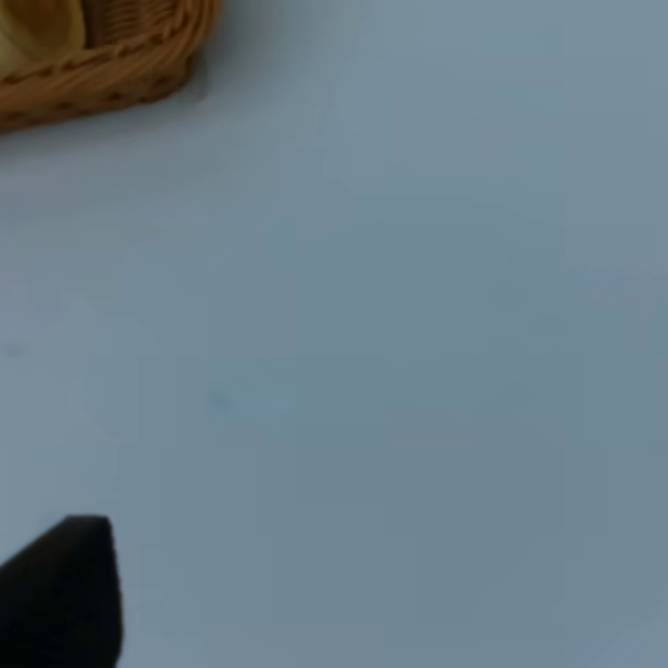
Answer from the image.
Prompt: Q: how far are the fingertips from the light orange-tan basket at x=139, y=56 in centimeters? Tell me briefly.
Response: roughly 31.0 cm

